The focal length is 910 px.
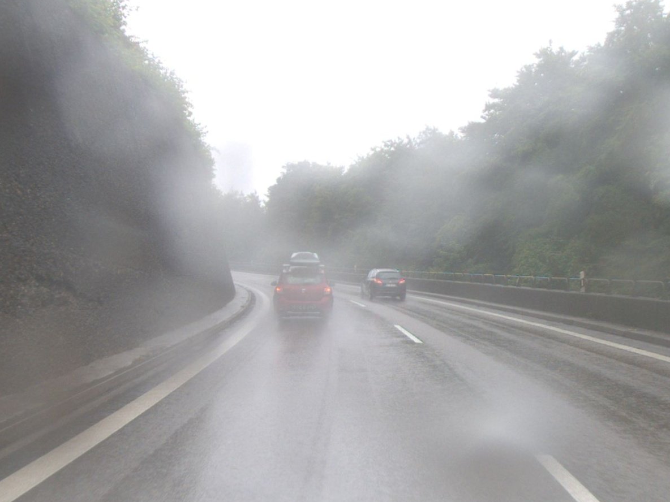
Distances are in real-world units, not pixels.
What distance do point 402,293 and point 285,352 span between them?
1927 cm

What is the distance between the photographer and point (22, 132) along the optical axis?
13.0 meters

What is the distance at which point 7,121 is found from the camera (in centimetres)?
1241

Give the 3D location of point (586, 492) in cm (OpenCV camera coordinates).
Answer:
(177, 162, 636)

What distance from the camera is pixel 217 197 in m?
60.2

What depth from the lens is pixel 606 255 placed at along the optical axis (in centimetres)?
4918

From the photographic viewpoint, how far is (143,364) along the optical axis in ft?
46.3

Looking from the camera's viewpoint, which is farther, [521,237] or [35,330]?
[521,237]

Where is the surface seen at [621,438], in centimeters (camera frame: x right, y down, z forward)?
(268, 167, 842)

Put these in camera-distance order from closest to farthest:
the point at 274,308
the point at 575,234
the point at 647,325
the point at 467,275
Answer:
the point at 647,325
the point at 274,308
the point at 575,234
the point at 467,275

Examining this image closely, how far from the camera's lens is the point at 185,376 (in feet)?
43.3

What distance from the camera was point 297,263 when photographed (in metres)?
25.1

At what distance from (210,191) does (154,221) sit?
3907 centimetres

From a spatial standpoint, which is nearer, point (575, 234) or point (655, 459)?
point (655, 459)

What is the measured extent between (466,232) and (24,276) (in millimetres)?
57566

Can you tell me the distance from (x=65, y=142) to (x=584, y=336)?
1225 centimetres

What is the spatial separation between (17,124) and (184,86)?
59.5ft

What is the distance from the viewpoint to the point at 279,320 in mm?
24855

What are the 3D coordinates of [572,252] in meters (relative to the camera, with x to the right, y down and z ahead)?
(11.85, 0.07, 45.07)

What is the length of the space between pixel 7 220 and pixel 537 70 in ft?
192

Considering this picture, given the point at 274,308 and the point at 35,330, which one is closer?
the point at 35,330

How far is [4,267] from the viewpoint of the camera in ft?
35.6

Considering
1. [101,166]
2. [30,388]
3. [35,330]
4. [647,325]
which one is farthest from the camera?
[647,325]
